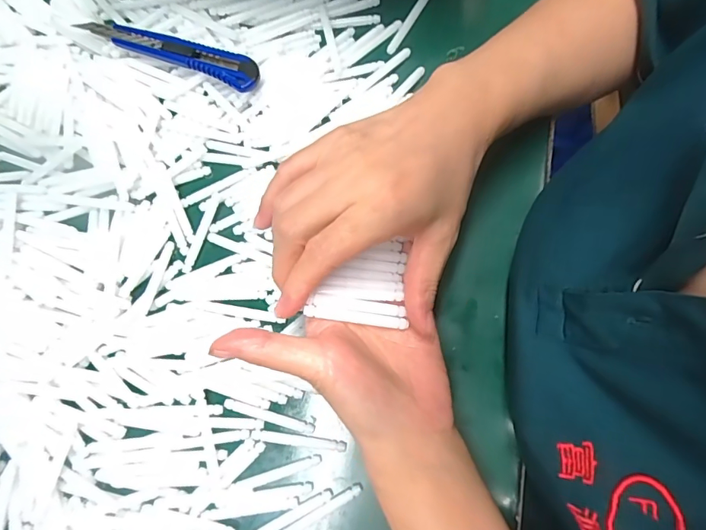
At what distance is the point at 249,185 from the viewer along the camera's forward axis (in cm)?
31.7

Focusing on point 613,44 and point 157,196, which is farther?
point 157,196

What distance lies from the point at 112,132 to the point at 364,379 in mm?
246

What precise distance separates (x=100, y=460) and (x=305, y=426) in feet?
0.410

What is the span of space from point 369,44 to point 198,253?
19.6cm

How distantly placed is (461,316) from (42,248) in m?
0.282

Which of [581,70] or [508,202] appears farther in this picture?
[508,202]

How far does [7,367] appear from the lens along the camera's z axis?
0.286m

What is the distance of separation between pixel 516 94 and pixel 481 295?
0.124 metres

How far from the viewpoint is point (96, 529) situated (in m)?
0.271

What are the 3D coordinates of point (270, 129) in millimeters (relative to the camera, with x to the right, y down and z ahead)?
(-59, -96, 324)

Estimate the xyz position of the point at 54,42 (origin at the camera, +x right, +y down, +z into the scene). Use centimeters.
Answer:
(-21.9, -16.4, 33.6)

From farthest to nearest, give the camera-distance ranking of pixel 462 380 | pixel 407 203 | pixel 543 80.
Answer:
pixel 462 380 > pixel 543 80 > pixel 407 203

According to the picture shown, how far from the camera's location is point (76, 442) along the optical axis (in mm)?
280

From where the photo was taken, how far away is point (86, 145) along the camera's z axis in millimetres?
318

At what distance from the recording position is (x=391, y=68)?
1.087 ft

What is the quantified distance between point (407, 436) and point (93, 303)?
0.218 metres

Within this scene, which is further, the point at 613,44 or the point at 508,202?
the point at 508,202

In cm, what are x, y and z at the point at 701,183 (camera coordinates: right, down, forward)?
(12.3, -2.9, 16.2)

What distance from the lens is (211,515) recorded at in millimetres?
272

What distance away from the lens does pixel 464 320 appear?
0.296m

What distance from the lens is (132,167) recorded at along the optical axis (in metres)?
0.317

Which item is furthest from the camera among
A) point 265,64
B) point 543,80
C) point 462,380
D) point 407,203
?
point 265,64
